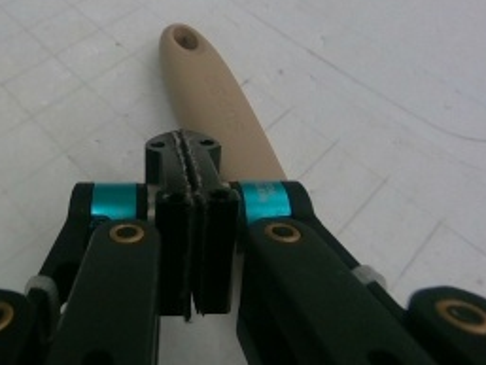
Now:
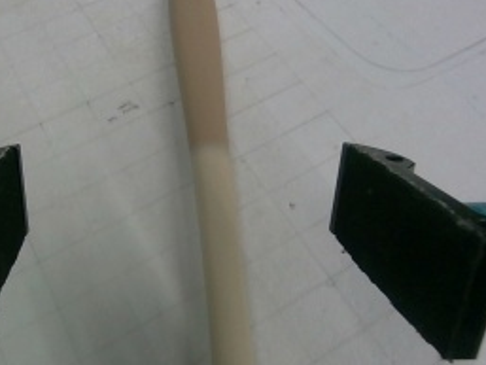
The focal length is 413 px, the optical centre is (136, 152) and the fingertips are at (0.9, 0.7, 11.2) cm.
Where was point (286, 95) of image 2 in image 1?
[376, 207]
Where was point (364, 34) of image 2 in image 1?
[427, 97]
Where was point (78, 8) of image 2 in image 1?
[28, 118]
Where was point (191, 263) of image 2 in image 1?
out of view
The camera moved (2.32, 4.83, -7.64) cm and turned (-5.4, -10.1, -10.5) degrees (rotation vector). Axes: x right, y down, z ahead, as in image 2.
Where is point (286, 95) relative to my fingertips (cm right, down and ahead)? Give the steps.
Match in image 1: (376, 207)
Lens distortion: small
Corrected for the turn = (376, 207) rotated by (5.4, 10.1, 10.5) degrees = (468, 227)
Shift in x = 468 - 286 = 182 px
Pixels from centre = 468 - 136 = 332 px
Depth = (focal length × move right - pixels from centre × move ahead) / shift = (413 × 2.32 - 332 × (-7.64)) / 182 = (958.16 - (-2536.48)) / 182 = 3494.64 / 182 = 19.2 cm
Right of the camera = (x - centre x) × depth / focal length = (286 - 136) × 19.2 / 413 = 7.0 cm
Down from the camera = (y - centre y) × depth / focal length = (95 - 152) × 19.2 / 413 = -2.6 cm
From the fingertips = (right, down, depth) - fingertips = (7.0, -2.6, 19.2) - (0.9, 0.7, 11.2) = (6.1, -3.3, 8.0) cm
Between the fingers? no
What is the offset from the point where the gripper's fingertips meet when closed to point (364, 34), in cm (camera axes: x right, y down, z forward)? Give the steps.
Match in image 1: (427, 97)
Lens distortion: small
Corrected for the turn = (427, 97) rotated by (5.4, 10.1, 10.5) degrees = (568, 116)
Shift in x = 568 - 364 = 204 px
Pixels from centre = 568 - 136 = 432 px
Depth = (focal length × move right - pixels from centre × move ahead) / shift = (413 × 2.32 - 432 × (-7.64)) / 204 = (958.16 - (-3300.48)) / 204 = 4258.64 / 204 = 20.9 cm
Right of the camera ≈ 11.7 cm
Down from the camera ≈ -6.0 cm
From the fingertips = (right, down, depth) - fingertips = (11.7, -6.0, 20.9) - (0.9, 0.7, 11.2) = (10.8, -6.7, 9.7) cm
Between the fingers? no
